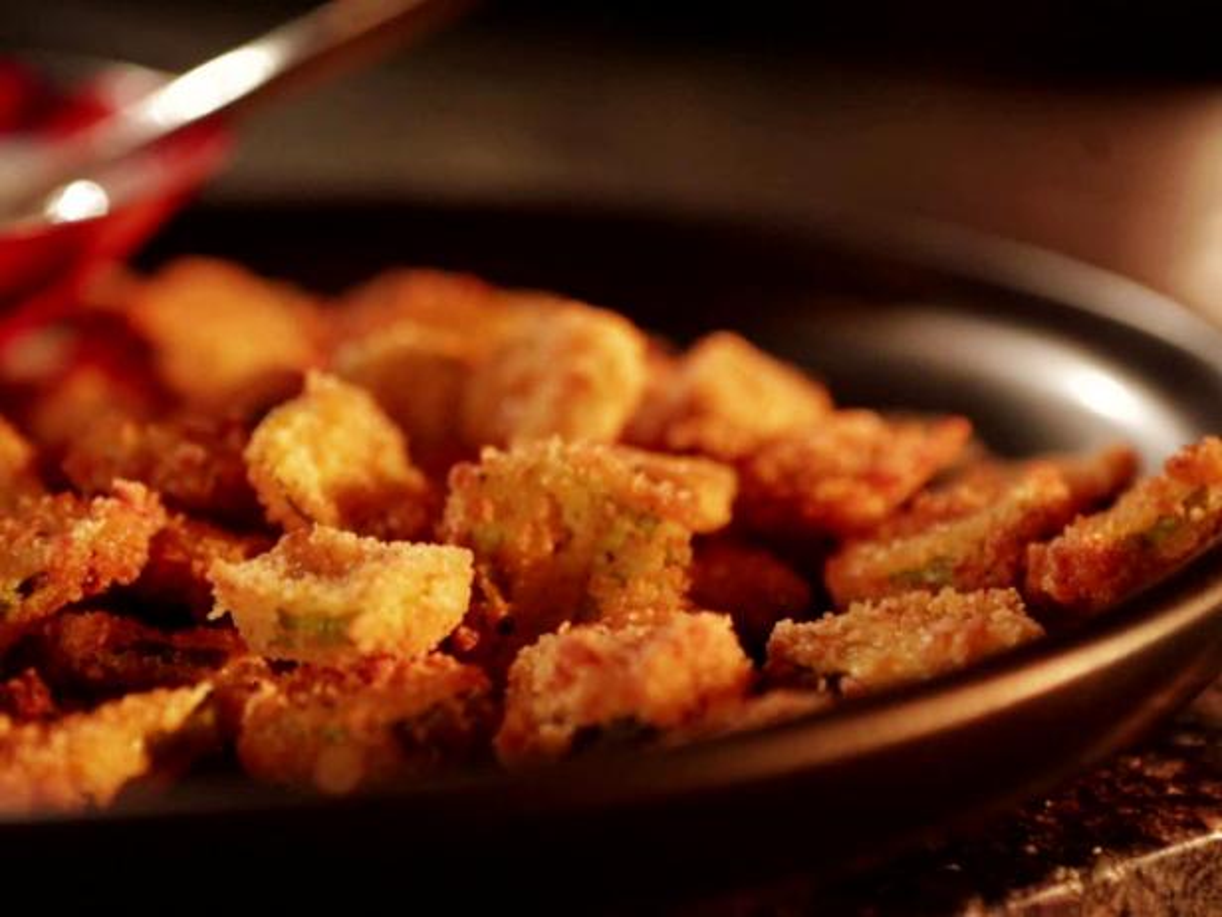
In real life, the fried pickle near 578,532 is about 1.3 inches long.
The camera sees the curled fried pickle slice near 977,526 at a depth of 13.1 inches.
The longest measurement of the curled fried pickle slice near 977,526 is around 1.5 inches.
